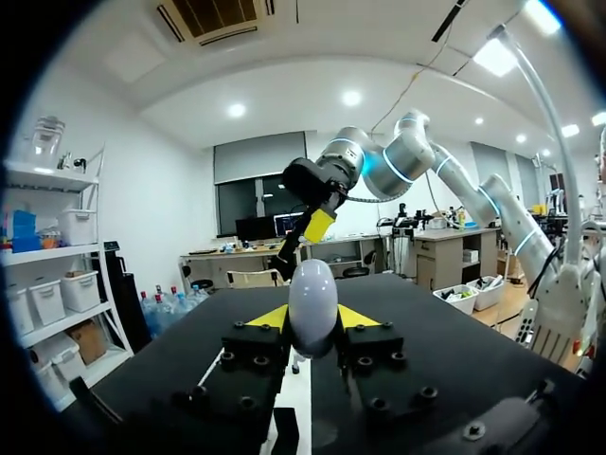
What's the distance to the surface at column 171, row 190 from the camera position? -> That's 2221 mm.
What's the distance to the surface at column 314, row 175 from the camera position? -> That's 312 mm.
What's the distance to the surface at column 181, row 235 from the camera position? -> That's 2410 mm.
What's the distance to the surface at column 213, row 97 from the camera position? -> That's 1649 mm.
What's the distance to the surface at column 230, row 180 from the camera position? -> That's 3037 mm.
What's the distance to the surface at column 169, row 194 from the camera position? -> That's 2160 mm.
